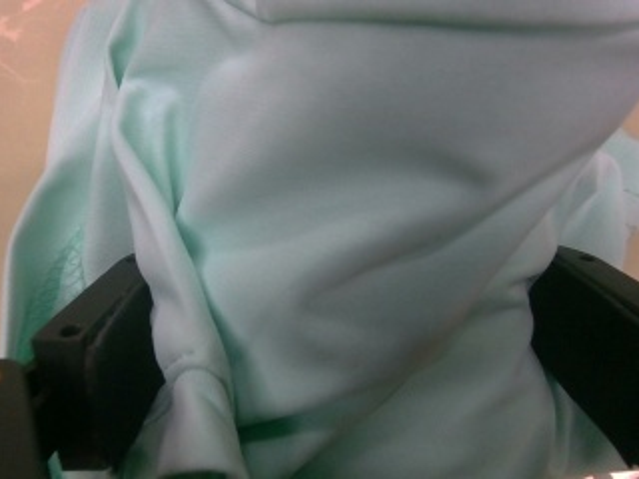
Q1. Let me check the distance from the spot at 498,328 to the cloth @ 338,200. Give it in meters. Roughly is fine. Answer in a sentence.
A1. Measured in 3D, the distance from the spot at 498,328 to the cloth @ 338,200 is 0.04 meters.

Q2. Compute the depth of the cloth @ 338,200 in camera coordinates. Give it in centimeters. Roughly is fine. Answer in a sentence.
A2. The cloth @ 338,200 lies at roughly 7 centimeters from the camera.

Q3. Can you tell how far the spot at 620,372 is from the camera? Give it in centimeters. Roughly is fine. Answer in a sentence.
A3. The distance between the lens and the spot at 620,372 is 7 centimeters.

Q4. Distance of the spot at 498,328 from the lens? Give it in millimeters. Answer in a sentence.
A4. In this image, the depth of the spot at 498,328 is roughly 82 millimeters.

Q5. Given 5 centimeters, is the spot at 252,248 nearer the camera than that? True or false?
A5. False.

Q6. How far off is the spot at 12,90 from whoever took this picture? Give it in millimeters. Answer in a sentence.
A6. Looking through the camera, the spot at 12,90 is about 117 millimeters away.

